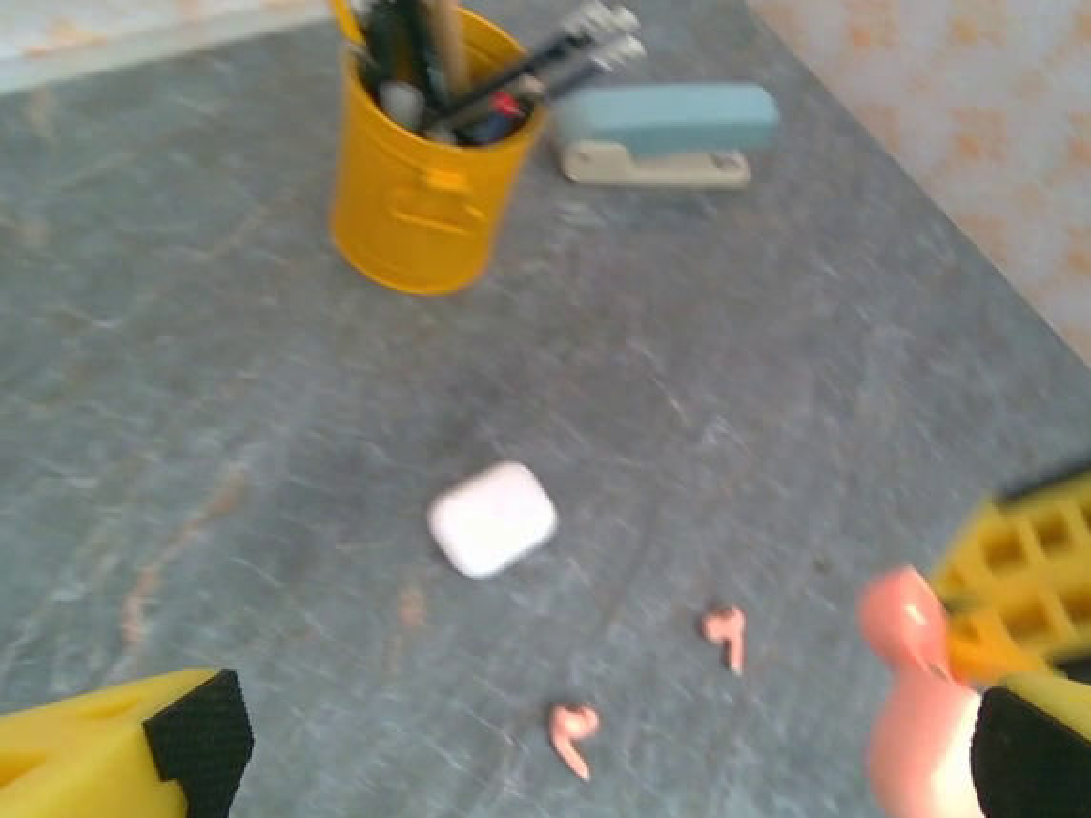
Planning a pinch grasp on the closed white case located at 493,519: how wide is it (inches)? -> Probably around 2.3 in.
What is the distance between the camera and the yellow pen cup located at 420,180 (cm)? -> The camera is 34.2 cm from the yellow pen cup located at 420,180.
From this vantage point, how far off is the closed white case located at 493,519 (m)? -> It's about 0.363 m away.
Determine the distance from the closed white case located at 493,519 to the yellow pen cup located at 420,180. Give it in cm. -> About 16.2 cm, straight-line.
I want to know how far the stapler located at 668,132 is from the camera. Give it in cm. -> Estimated at 48.7 cm.
